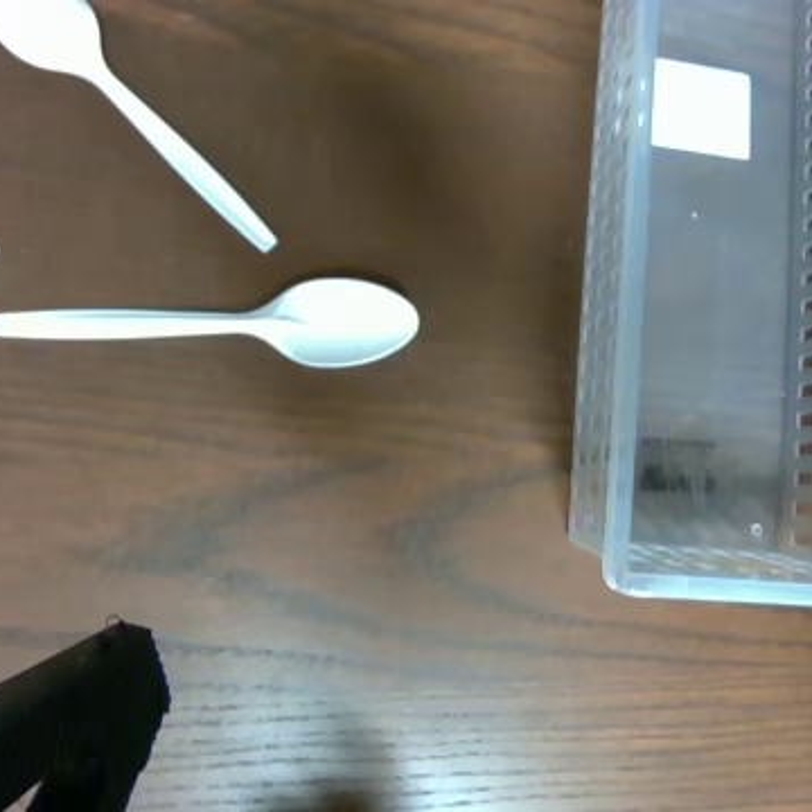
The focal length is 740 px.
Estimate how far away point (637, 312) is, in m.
0.247
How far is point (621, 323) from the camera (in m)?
0.247
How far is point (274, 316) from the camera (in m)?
0.302
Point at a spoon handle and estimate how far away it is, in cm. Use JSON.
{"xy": [186, 161], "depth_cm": 30.5}
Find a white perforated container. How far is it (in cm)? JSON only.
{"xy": [768, 404], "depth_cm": 34.6}
